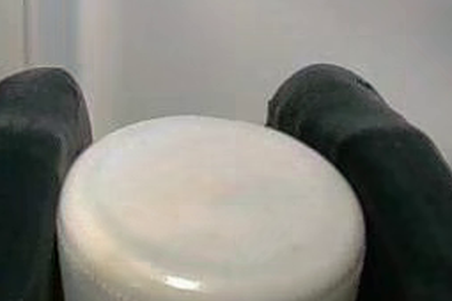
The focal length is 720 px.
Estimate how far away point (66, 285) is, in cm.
6.4
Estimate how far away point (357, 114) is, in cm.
8.0
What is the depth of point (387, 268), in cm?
6.1
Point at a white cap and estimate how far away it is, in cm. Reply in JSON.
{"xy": [211, 236], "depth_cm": 6.2}
